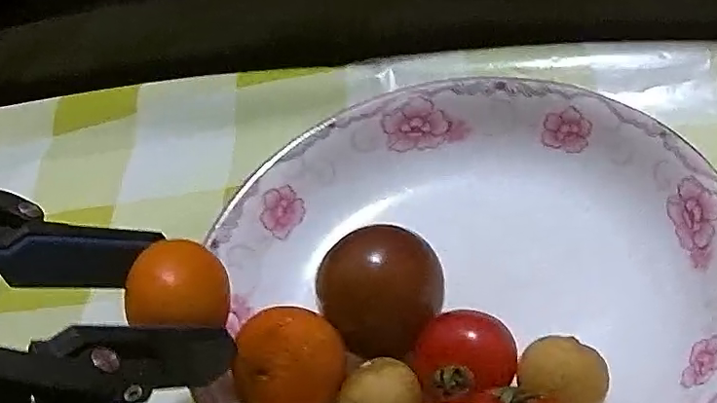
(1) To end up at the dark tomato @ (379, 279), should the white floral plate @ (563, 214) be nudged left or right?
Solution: left
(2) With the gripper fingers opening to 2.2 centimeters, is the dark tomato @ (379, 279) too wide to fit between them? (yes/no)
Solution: Yes
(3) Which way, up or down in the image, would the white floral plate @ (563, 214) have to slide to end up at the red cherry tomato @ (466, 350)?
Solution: down
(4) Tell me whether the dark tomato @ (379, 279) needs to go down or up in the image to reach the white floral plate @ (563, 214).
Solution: up
